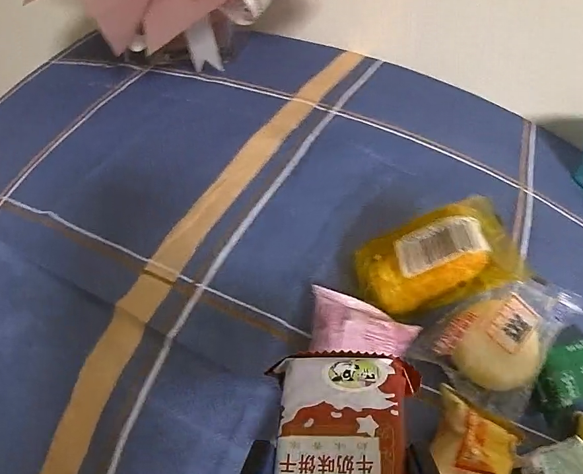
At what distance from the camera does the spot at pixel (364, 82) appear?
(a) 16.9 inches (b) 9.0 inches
a
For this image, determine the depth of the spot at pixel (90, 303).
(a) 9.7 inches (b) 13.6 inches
a
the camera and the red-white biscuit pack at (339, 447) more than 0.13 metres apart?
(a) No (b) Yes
a
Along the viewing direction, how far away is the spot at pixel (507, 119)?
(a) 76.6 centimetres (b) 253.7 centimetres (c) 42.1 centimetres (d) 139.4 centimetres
c
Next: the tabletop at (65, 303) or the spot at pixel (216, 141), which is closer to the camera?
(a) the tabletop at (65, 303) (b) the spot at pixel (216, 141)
a
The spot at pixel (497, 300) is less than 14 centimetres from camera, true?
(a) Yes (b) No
b
